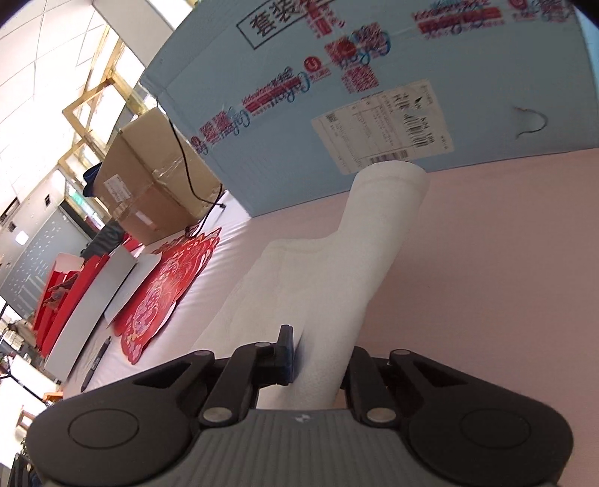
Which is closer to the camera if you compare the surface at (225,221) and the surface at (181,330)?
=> It looks like the surface at (181,330) is nearer.
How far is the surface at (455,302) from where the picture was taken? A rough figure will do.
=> 15 centimetres, roughly.
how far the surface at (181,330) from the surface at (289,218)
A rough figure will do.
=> Best guess: 20 centimetres.
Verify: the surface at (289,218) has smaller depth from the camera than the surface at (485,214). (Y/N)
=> N
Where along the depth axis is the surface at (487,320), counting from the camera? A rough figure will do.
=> 13 centimetres.
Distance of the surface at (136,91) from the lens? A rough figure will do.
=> The surface at (136,91) sits about 238 centimetres away.
